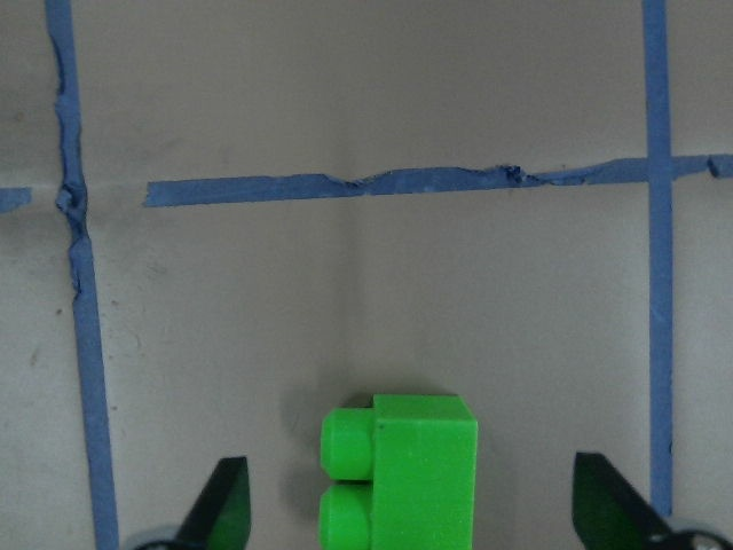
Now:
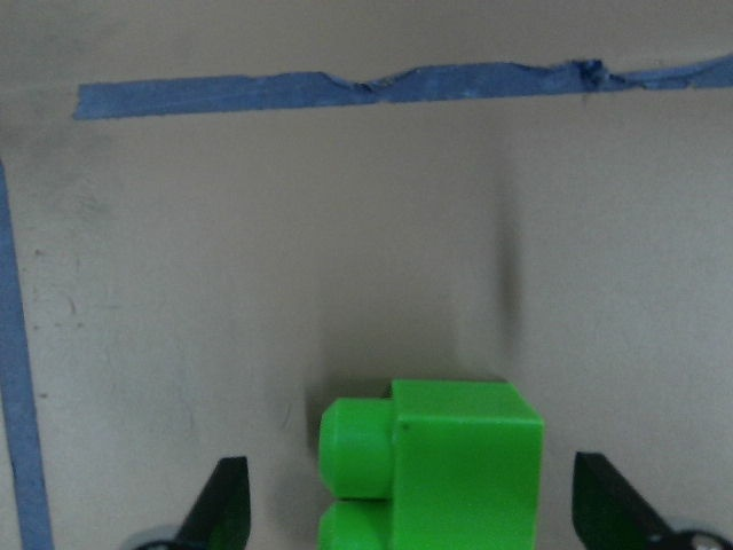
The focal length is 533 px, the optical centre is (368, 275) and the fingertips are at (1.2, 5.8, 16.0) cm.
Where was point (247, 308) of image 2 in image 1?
[267, 343]
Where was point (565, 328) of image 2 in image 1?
[499, 356]
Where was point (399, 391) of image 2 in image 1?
[377, 402]
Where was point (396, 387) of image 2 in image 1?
[376, 399]
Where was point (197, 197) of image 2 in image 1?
[232, 262]
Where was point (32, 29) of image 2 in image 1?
[115, 143]
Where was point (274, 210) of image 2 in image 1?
[287, 271]
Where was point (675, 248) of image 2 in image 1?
[579, 297]
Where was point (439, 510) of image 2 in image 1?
[405, 488]
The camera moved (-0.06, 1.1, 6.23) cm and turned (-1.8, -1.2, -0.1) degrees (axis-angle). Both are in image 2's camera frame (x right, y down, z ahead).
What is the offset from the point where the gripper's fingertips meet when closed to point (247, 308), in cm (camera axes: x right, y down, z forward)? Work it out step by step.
In image 1: (267, 343)
Lens distortion: small
Without the rotation = (267, 343) rotated by (1.8, 1.2, 0.1) degrees = (279, 326)
Disparity in x = 279 - 247 = 32 px
Pixels from centre = 279 - 368 = -89 px
Depth = (focal length · move right - pixels from centre · move ahead) / disparity = (533 · (-0.06) - (-89) · 6.23) / 32 = (-31.98 - (-554.47)) / 32 = 522.49 / 32 = 16.3 cm
Right of the camera = (x - centre x) · depth / focal length = (247 - 368) · 16.3 / 533 = -3.7 cm
Down from the camera = (y - centre y) · depth / focal length = (308 - 275) · 16.3 / 533 = 1.0 cm
From the fingertips = (right, down, depth) - fingertips = (-3.7, 1.0, 16.3) - (1.2, 5.8, 16.0) = (-4.9, -4.8, 0.3) cm
Between the fingers? no
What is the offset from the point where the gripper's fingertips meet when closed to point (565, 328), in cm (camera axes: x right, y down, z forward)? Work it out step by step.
In image 1: (499, 356)
Lens distortion: small
Without the rotation = (499, 356) rotated by (1.8, 1.2, 0.1) degrees = (510, 340)
Disparity in x = 510 - 565 = -55 px
Pixels from centre = 510 - 368 = 142 px
Depth = (focal length · move right - pixels from centre · move ahead) / disparity = (533 · (-0.06) - 142 · 6.23) / (-55) = (-31.98 - 884.66) / (-55) = -916.64 / (-55) = 16.7 cm
Right of the camera = (x - centre x) · depth / focal length = (565 - 368) · 16.7 / 533 = 6.2 cm
Down from the camera = (y - centre y) · depth / focal length = (328 - 275) · 16.7 / 533 = 1.7 cm
From the fingertips = (right, down, depth) - fingertips = (6.2, 1.7, 16.7) - (1.2, 5.8, 16.0) = (5.0, -4.1, 0.7) cm
Between the fingers? no
